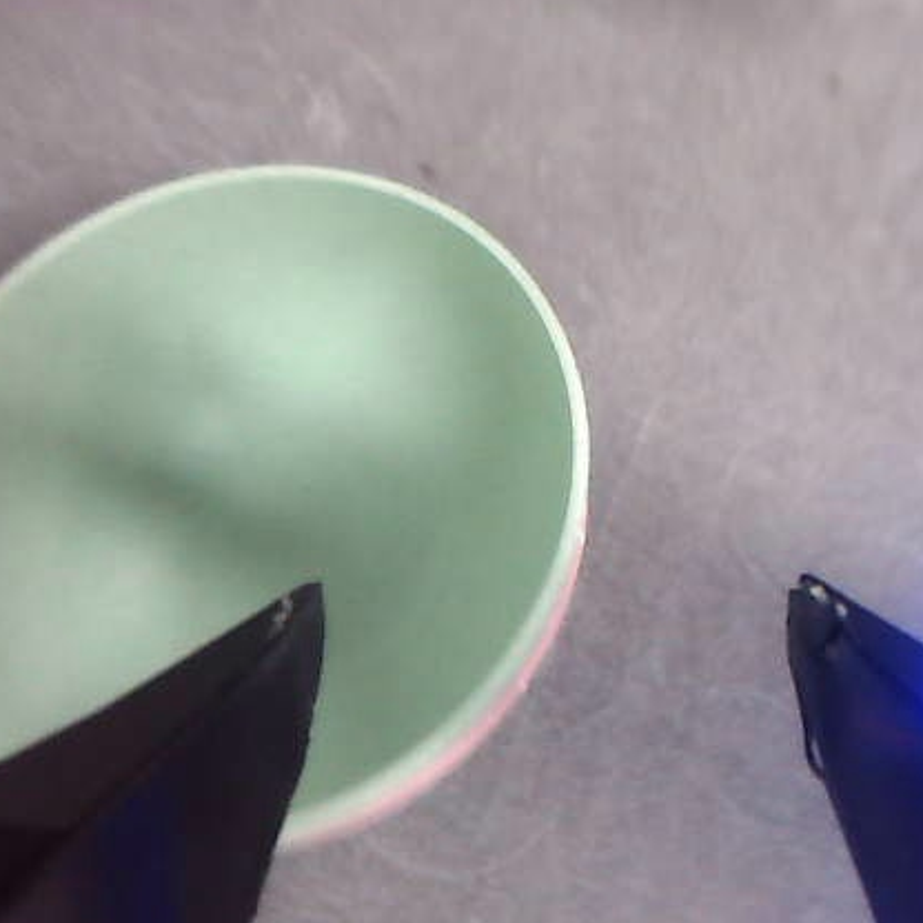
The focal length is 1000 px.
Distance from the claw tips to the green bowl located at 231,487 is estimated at 0.181 m.
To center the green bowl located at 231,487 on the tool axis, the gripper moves 0.093 m left and 0.050 m down.
